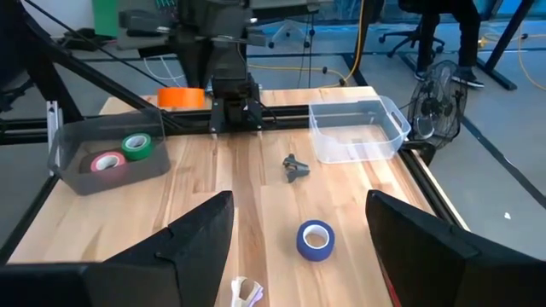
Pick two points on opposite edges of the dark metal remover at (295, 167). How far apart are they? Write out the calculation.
True size ~ 5.0 cm
Edges: (291, 154), (299, 176)
Size in pixels = sqrt((299 - 291)**2 + (176 - 154)**2) = 23 px
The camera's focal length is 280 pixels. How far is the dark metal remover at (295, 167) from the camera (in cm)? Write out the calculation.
Distance from the camera = focal length * true size / size in pixels = 280 * 5.0 / 23 = 60.9 cm
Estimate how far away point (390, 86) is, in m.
2.620
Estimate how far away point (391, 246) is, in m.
0.087
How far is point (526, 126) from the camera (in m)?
2.241
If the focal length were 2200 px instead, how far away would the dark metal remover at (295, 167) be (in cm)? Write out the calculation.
Distance from the camera = focal length * true size / size in pixels = 2200 * 5.0 / 23 = 478.3 cm
